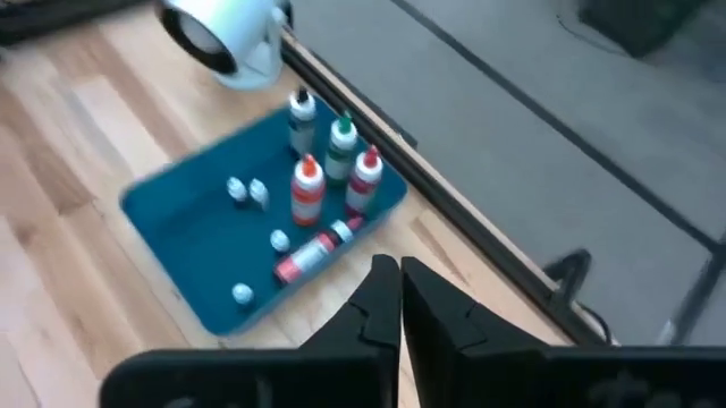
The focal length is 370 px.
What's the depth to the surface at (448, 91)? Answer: 180.2 cm
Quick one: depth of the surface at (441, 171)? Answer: 155.6 cm
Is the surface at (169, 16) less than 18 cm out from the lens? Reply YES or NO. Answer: NO
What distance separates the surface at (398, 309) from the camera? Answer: 7.2 cm
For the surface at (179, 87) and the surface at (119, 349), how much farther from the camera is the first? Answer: 16.7 cm
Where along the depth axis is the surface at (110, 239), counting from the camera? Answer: 41.0 cm
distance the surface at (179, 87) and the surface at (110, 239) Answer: 24.1 cm
